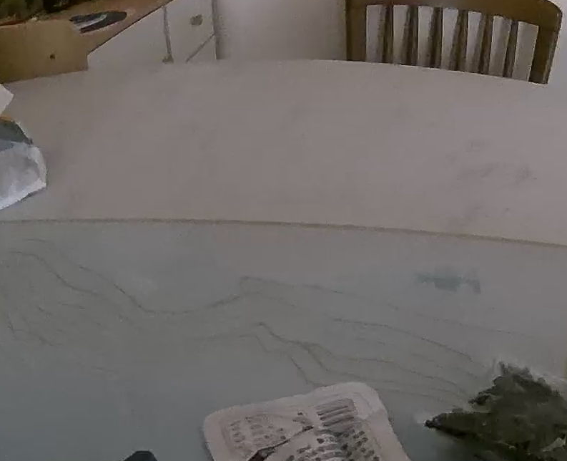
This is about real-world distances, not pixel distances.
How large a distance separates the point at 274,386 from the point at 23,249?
19.9cm

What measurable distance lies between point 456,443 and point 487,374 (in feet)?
0.136

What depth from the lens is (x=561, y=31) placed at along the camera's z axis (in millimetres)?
1049

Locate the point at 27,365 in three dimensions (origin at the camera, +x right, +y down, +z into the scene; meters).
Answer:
(-0.128, 0.061, 0.238)

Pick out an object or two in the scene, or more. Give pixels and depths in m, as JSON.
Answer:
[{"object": "cluttered cabinet", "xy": [91, 18], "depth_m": 0.739}]

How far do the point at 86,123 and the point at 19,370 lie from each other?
0.293 m

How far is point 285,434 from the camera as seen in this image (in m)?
0.202

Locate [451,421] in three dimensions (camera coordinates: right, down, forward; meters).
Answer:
(0.062, 0.068, 0.180)

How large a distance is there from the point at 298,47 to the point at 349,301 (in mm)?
1035

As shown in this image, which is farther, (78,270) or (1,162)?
(1,162)

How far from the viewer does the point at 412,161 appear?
0.378 m

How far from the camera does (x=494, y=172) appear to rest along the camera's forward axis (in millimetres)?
367

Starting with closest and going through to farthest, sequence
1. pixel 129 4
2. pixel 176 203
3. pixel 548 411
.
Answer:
1. pixel 548 411
2. pixel 176 203
3. pixel 129 4

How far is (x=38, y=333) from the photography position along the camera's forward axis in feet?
0.836

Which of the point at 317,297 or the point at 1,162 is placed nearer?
the point at 317,297

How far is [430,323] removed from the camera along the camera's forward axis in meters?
0.248

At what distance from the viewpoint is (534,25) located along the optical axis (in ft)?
3.242

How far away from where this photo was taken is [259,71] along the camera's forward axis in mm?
542
